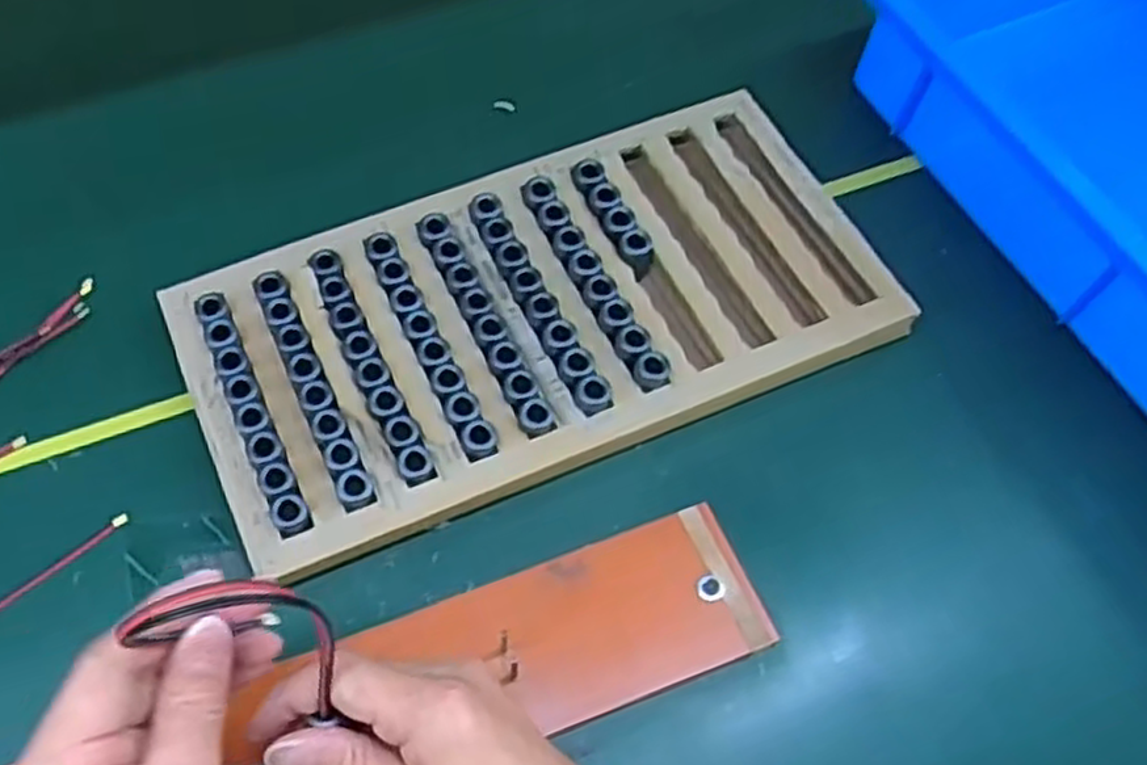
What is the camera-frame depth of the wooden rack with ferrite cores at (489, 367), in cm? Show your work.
Opposite edges: (208, 444), (832, 196)
Actual size parallel to the image plane ≈ 35.4 cm
Apparent size = √((832 - 208)² + (444 - 196)²) = 671 px
Focal length ≈ 930 px
Depth = focal length × actual size / apparent size = 930 × 35.4 / 671 = 49.1 cm
